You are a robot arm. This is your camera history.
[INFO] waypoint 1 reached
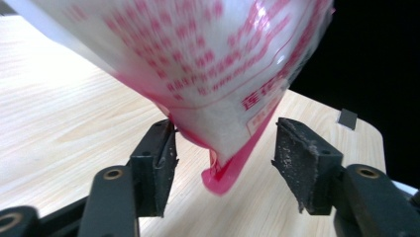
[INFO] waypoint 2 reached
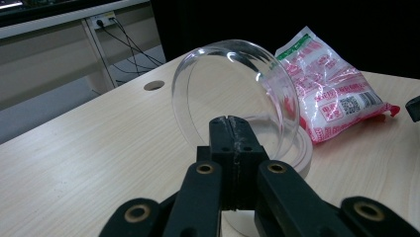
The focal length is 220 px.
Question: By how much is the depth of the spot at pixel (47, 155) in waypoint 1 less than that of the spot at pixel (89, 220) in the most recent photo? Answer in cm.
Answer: 8.0 cm

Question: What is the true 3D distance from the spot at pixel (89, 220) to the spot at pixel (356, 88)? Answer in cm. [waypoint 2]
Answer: About 36.7 cm

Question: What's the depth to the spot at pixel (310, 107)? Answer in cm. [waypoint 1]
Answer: About 28.4 cm

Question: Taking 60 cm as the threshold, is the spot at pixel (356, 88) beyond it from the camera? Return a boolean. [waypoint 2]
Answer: False

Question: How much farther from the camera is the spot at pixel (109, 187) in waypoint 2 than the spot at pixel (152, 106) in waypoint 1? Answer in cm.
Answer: 4.5 cm

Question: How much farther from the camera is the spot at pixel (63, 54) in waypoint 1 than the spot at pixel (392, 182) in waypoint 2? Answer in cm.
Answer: 5.3 cm

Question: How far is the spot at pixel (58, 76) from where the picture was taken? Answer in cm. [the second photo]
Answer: About 137.7 cm

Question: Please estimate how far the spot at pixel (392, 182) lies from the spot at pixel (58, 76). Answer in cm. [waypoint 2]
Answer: About 168.1 cm

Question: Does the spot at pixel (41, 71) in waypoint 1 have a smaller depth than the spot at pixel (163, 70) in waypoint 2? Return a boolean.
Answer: True

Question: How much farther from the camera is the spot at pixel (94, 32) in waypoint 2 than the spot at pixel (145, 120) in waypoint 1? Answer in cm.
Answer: 119.6 cm

